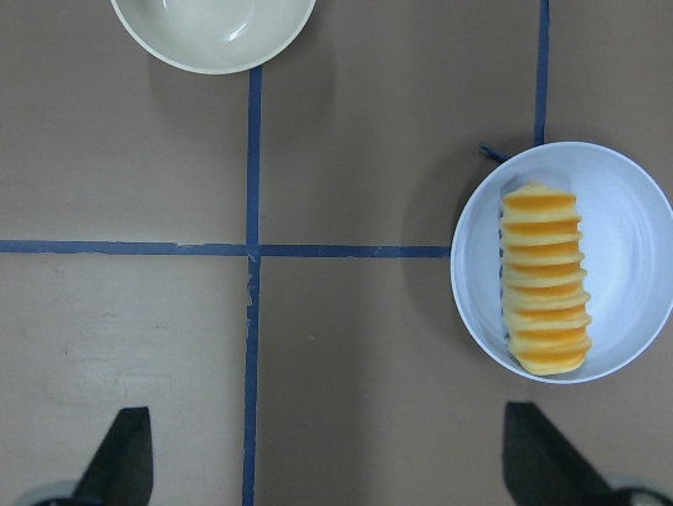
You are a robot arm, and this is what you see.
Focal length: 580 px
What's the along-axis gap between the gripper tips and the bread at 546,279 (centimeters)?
29.0 centimeters
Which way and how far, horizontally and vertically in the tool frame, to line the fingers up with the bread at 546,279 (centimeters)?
Right: 19.5 centimeters; down: 2.9 centimeters
